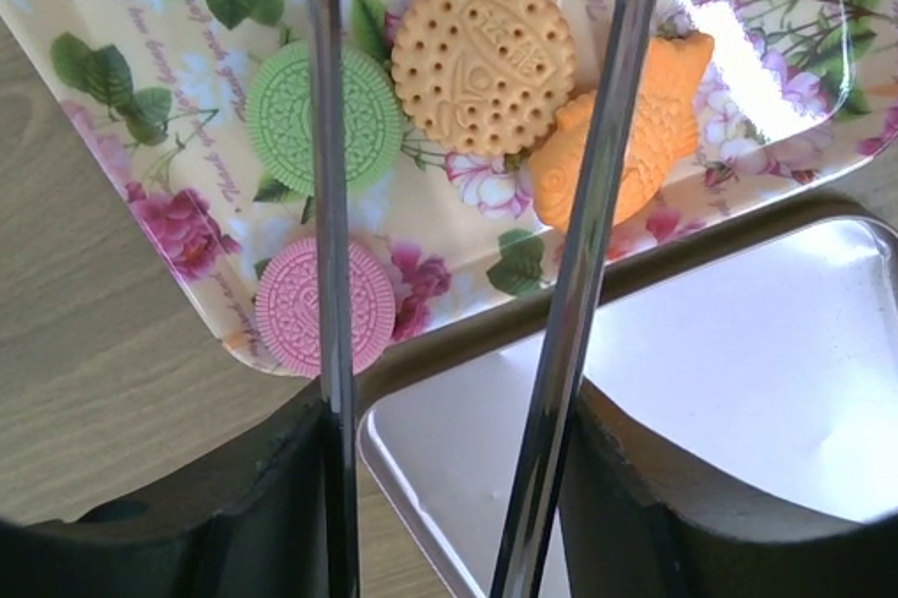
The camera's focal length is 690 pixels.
After rotating the frame by 180°, which direction from the pink cookie @ 284,299, left or right, would you look to find the beige waffle round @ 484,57? -> left
Picture a shutter sliding down over the image from the top. Which gets covered first: the pink cookie @ 284,299 or the green cookie @ 281,117? -> the green cookie
If the image were rotated by 180 degrees, would the green cookie @ 281,117 lie to the right or left of the beige waffle round? -> right
Rejecting the object shown higher in the frame, which of the beige waffle round or the pink cookie @ 284,299 would be chosen? -> the pink cookie
